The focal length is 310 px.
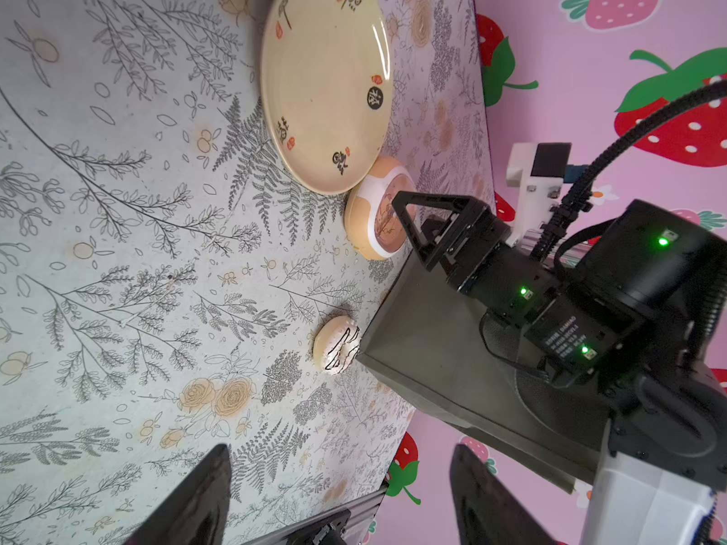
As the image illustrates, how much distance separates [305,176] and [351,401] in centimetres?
34.3

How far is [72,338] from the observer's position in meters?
0.170

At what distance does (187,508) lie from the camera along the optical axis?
0.210 feet

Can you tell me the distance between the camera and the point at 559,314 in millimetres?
212

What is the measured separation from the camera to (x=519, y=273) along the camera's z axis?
9.06 inches

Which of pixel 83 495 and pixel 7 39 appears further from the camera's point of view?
pixel 83 495

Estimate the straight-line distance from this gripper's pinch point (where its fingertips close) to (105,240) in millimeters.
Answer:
180

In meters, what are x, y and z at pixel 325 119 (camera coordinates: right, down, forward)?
(-0.035, -0.125, 0.269)

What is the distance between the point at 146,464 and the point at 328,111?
0.313 metres

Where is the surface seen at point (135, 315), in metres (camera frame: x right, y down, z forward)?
(-0.154, 0.027, 0.194)

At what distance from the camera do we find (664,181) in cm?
53.8

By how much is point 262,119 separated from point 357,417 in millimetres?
445

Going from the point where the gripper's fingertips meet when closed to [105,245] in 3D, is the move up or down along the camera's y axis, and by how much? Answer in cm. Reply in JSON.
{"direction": "up", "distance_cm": 6.9}

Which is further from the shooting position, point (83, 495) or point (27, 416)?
point (83, 495)

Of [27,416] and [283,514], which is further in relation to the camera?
[283,514]

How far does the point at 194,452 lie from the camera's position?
263mm

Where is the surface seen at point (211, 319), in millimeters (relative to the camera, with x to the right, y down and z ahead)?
(-124, 36, 240)

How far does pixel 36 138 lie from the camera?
139mm

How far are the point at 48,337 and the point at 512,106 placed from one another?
0.644 m

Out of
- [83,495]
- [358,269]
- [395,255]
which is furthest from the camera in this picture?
[395,255]

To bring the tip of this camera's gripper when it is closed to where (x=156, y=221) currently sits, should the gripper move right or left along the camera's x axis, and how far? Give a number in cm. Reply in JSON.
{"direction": "left", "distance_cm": 12.7}

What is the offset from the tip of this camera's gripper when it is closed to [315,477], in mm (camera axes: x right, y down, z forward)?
(-69, 243, 364)

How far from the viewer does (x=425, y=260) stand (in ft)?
0.753

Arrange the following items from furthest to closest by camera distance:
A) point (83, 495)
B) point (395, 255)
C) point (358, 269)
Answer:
point (395, 255) > point (358, 269) > point (83, 495)

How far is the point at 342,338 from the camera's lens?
344 mm

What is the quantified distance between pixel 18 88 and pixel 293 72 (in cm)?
15.5

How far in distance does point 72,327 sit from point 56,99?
0.378 ft
